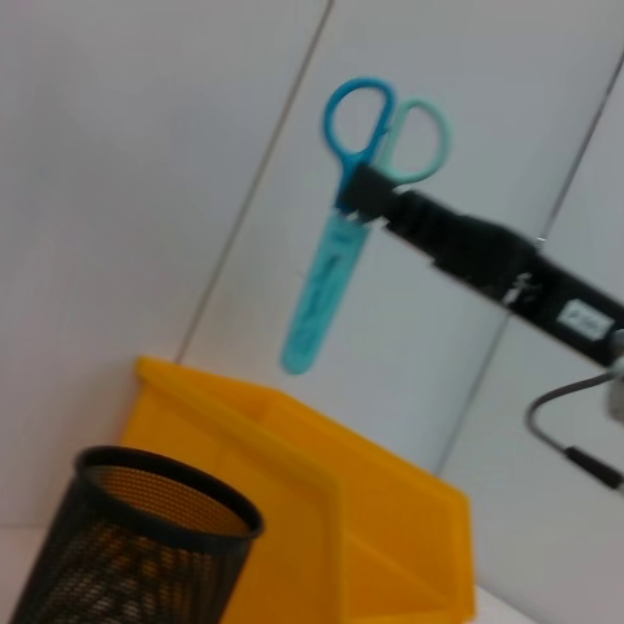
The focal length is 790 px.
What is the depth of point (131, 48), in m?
0.436
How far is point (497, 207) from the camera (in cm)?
76.0
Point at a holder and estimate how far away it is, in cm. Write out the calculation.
Location: (142, 547)
Edges: (50, 524), (228, 597)
Size in pixels = sqrt((228 - 50)^2 + (597 - 524)^2) = 192 px
Real size: about 7.6 cm
Depth = focal length * real size / size in pixels = 790 * 7.6 / 192 = 31.3 cm
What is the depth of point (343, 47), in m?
0.547
